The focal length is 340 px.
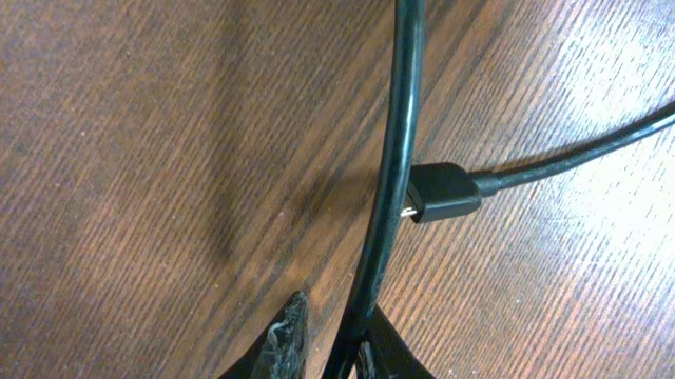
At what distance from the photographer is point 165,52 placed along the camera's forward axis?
11.5 cm

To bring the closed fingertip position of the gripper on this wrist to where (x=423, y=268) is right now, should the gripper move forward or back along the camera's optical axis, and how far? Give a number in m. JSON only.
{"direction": "forward", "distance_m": 0.020}

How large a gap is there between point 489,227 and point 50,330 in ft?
0.49

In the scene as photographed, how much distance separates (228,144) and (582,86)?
0.12m

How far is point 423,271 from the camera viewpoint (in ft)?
0.38

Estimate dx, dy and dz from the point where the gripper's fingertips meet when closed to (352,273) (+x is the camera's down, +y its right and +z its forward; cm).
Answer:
(-0.6, 0.6, 1.9)

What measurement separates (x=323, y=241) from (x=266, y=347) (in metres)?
0.05

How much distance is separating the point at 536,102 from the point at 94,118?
0.15m

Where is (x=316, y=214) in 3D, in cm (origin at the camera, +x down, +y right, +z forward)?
(0.8, -0.7, 11.5)

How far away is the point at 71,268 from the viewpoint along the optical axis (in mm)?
113

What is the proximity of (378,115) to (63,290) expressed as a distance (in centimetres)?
12.0

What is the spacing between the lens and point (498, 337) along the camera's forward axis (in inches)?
4.53

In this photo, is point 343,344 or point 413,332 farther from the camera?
point 413,332

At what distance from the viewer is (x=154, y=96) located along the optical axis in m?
0.12

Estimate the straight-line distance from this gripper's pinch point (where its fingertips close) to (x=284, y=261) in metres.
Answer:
0.03

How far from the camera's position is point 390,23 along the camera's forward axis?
117mm

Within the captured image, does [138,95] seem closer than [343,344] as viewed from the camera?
No

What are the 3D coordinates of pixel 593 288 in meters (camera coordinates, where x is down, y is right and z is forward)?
(0.034, 0.087, 0.116)

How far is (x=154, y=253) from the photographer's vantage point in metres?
0.11

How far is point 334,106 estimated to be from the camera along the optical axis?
11.6cm

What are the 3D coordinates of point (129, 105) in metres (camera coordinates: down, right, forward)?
(-0.029, -0.071, 0.115)

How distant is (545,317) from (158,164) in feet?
0.46

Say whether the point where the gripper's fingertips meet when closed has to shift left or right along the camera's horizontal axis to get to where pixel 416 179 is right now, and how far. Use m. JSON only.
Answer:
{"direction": "right", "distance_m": 0.024}

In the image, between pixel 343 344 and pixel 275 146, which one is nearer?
pixel 343 344

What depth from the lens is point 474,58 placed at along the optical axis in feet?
0.38
